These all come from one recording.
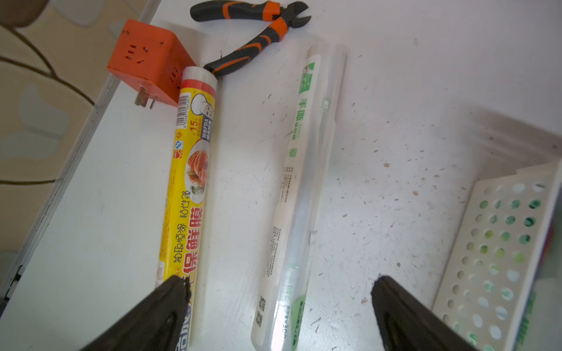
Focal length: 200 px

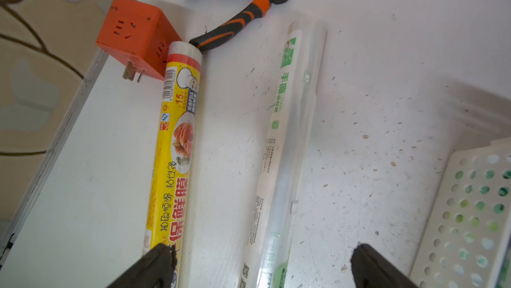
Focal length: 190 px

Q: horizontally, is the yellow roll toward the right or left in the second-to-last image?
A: left
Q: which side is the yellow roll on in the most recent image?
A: left
